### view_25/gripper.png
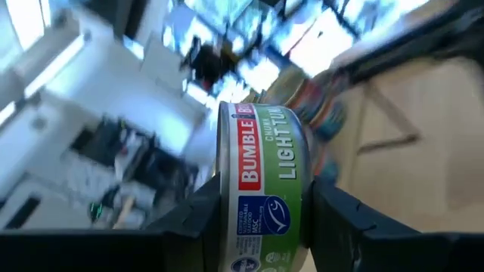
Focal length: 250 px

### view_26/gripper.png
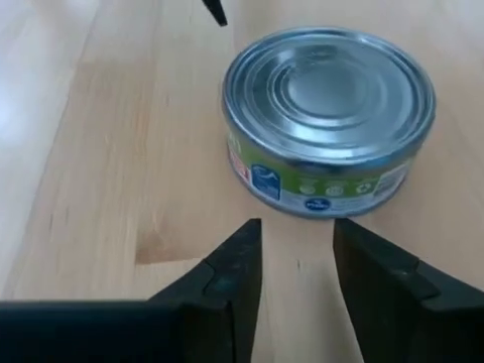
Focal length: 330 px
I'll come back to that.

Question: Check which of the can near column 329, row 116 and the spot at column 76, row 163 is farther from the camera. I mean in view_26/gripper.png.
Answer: The spot at column 76, row 163.

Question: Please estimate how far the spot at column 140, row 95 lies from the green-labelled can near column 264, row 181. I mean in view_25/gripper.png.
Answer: 430 centimeters.

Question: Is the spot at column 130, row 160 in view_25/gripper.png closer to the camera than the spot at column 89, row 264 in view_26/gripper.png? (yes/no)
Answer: No.

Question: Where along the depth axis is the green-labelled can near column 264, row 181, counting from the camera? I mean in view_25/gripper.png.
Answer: 8 centimeters.

